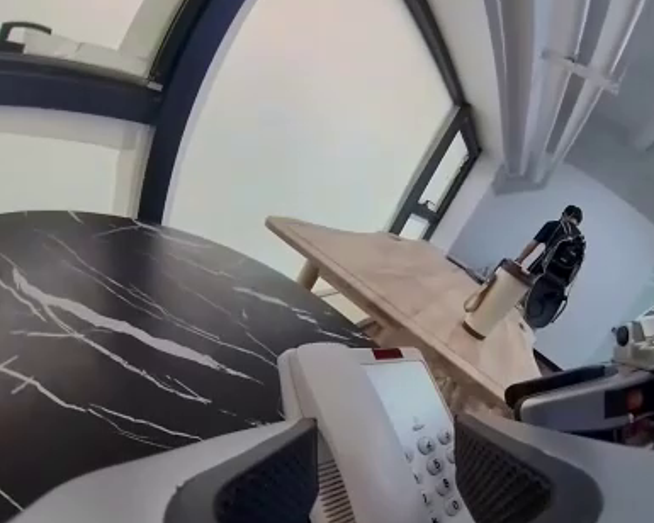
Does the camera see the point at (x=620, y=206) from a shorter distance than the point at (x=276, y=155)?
no
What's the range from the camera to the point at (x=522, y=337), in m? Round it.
0.7
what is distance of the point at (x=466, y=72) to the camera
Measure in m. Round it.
1.2
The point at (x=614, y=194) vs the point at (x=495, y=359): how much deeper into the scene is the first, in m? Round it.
1.6
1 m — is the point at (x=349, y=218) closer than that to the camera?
no
